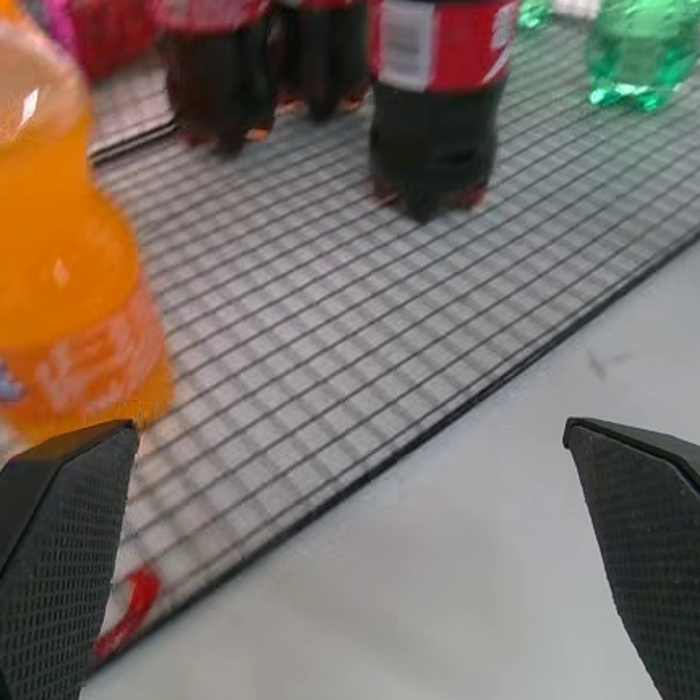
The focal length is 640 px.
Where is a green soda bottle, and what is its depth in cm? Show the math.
Location: (644, 39)
Opposite edges: (588, 37), (699, 51)
Apparent size = √((699 − 588)² + (51 − 37)²) = 112 px
True size ≈ 5.6 cm
Distance = focal length × true size ÷ apparent size = 640 × 5.6 ÷ 112 = 32.0 cm
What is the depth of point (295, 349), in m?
0.26
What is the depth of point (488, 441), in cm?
22.7
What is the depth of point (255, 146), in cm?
36.4
